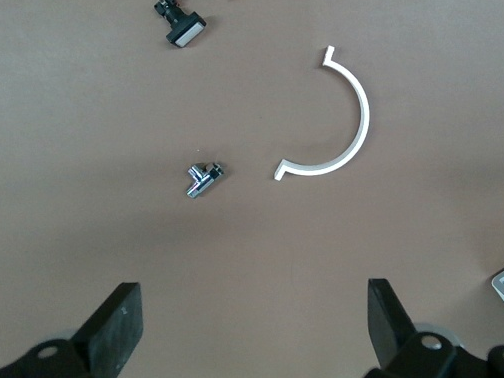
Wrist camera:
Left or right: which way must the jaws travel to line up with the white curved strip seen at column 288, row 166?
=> Right.
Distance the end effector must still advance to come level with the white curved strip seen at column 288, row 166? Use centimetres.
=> 37.4 cm.
